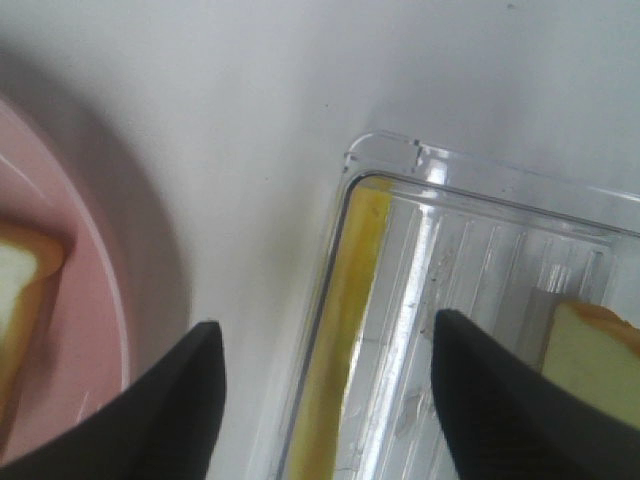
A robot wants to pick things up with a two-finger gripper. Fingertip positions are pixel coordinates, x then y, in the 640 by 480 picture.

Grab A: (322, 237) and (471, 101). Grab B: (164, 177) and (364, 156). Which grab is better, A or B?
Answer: A

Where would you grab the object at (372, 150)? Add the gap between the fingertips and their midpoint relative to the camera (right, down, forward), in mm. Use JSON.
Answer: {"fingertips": [[395, 215], [415, 117]], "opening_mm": 34, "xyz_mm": [30, -19, 174]}

